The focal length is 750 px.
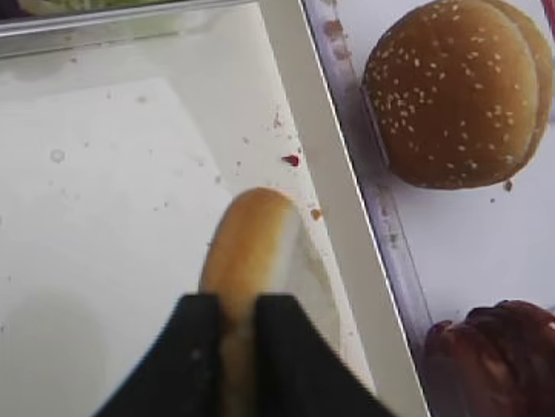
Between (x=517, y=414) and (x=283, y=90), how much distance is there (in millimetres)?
175

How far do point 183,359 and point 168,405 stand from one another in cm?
1.1

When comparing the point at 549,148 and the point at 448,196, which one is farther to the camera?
the point at 549,148

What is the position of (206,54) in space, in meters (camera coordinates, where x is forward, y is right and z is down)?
(0.351, -0.033, -0.072)

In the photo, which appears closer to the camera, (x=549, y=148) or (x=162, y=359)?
(x=162, y=359)

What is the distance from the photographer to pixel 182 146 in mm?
338

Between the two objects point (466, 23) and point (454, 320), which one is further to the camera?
point (454, 320)

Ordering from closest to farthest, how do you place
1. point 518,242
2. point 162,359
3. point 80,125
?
point 162,359 → point 80,125 → point 518,242

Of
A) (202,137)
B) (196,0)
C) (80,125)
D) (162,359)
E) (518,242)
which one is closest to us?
(162,359)

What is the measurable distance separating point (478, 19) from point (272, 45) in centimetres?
10.2

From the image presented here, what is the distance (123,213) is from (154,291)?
0.118ft

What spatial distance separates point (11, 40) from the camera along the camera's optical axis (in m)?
0.30

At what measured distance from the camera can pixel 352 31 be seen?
0.39m

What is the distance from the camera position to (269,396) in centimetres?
9.9

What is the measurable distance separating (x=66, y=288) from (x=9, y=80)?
90mm

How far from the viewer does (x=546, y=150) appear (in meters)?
0.43

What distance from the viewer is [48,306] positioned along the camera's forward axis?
302 millimetres

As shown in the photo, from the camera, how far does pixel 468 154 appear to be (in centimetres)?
31.2

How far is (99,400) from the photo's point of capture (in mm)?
305

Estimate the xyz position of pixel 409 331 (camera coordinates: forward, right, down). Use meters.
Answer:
(0.346, 0.059, 0.055)

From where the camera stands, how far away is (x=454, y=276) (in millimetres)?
388

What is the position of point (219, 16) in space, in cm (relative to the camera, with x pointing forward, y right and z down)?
(35.7, -2.8, -9.2)
